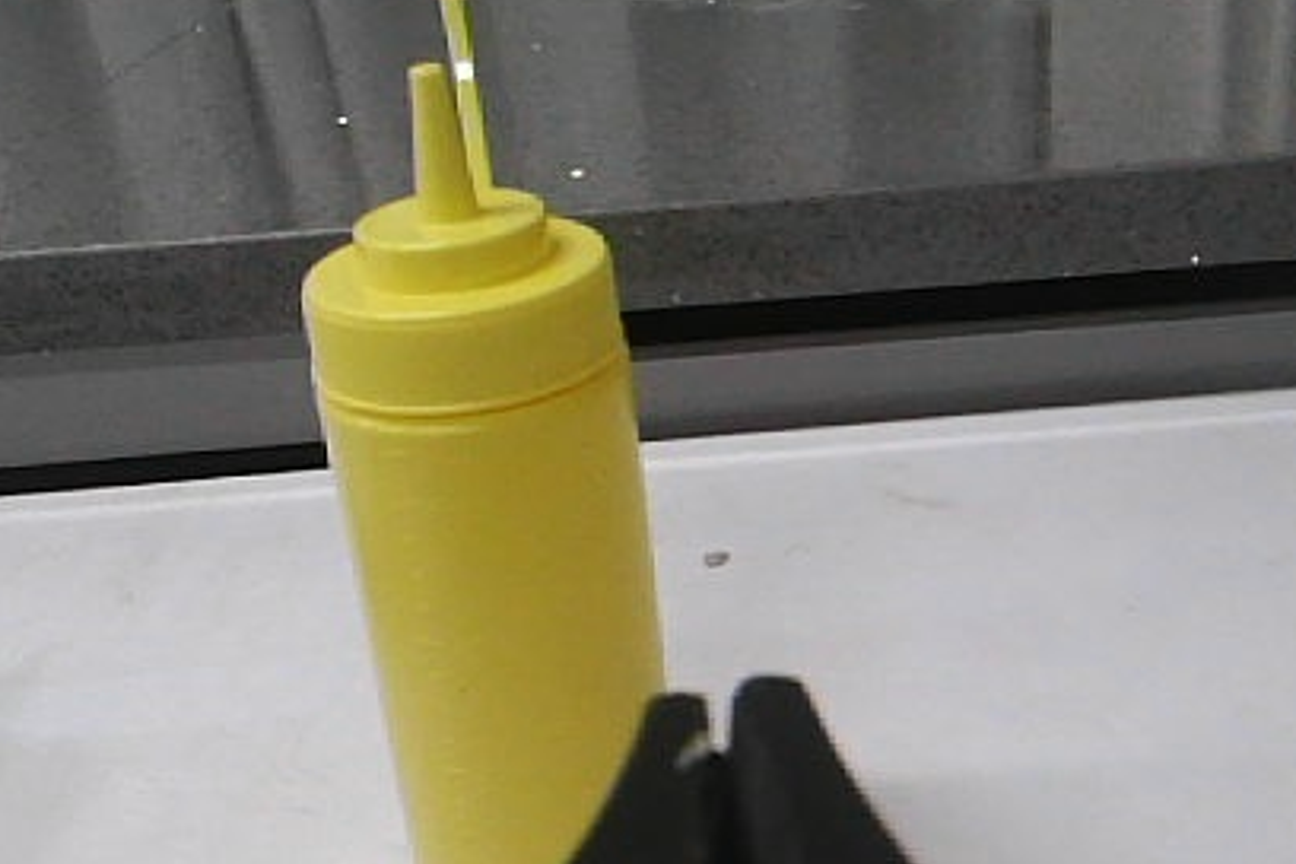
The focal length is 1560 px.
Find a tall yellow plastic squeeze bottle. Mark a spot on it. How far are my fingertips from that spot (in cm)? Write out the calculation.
Where the fingertips would meet: pixel (763, 805), depth: about 11.7 cm
Tall yellow plastic squeeze bottle: pixel (468, 351), depth: about 28.8 cm
Ahead = object depth - fingertip depth = 28.8 - 11.7 = 17.1 cm
Right of the fingertips: about -5.0 cm
Down from the fingertips: about -3.7 cm
Distance = sqrt(ahead^2 + right^2 + down^2) = sqrt(17.1^2 + (-5.0)^2 + (-3.7)^2) = 18.2 cm
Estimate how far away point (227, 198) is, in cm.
61.1
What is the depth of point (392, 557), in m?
0.307
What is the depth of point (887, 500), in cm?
54.1
